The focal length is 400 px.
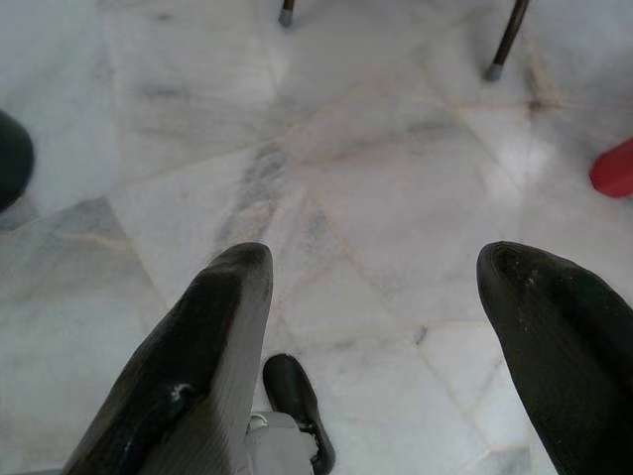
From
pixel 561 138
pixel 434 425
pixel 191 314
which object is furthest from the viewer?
pixel 561 138

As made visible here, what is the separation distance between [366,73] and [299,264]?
0.42 metres

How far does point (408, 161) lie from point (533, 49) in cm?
38.2

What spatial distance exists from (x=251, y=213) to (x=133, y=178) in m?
0.24

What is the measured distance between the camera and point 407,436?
0.68m

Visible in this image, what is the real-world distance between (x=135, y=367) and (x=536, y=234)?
0.83 meters

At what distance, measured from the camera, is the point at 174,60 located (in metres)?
0.83

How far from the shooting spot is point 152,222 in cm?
75.5

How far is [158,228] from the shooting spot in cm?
75.3

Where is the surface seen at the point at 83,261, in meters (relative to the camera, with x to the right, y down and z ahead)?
(-0.437, 0.044, 0.750)

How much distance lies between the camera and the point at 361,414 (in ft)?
2.26

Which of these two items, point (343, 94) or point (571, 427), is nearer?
point (571, 427)

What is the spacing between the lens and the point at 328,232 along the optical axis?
747mm

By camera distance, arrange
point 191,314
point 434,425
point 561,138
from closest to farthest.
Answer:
point 191,314 → point 434,425 → point 561,138

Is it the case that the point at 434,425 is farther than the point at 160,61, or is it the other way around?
the point at 160,61

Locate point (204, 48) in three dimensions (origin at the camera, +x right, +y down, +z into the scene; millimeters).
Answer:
(-236, -398, 838)

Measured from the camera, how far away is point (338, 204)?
756mm

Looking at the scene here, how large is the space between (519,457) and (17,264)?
0.96 meters

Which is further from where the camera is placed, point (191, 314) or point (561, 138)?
point (561, 138)

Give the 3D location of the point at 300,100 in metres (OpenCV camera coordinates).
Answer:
(-0.035, -0.274, 0.803)

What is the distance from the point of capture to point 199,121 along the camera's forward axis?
79.3cm

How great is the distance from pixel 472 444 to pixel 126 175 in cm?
79.3

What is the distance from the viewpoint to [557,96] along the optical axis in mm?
828
